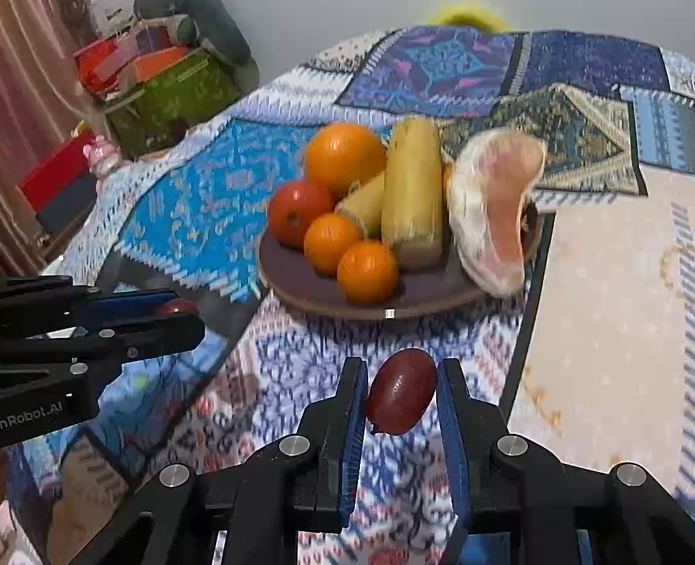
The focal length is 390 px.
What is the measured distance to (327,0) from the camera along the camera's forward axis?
45.26 inches

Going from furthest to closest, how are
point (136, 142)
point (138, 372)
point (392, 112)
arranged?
point (136, 142) → point (392, 112) → point (138, 372)

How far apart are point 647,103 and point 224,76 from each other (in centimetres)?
159.2

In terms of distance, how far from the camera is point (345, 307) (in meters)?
0.211

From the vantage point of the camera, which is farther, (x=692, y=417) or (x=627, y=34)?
(x=627, y=34)

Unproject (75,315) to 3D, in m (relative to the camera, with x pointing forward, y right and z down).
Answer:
(0.154, -0.131, 0.016)

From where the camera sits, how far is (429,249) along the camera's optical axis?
8.80 inches

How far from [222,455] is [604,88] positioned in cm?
50.0

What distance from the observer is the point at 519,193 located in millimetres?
206

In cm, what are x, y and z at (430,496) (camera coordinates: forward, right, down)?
(15.5, 3.4, 9.6)

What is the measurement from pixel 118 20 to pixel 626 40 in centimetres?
203.6

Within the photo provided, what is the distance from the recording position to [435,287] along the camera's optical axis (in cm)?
22.4

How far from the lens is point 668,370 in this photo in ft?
0.499

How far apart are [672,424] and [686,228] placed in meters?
0.152

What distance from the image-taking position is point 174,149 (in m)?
0.493

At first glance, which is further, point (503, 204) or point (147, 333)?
point (503, 204)

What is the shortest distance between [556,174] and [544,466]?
29.4 cm

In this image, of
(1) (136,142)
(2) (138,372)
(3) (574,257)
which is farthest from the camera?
(1) (136,142)

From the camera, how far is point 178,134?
3.581ft

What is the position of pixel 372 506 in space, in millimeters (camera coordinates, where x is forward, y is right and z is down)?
(158, 9, 102)

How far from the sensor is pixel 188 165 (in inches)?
15.77

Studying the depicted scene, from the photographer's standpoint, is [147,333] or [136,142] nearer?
[147,333]

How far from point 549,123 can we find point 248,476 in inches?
15.27
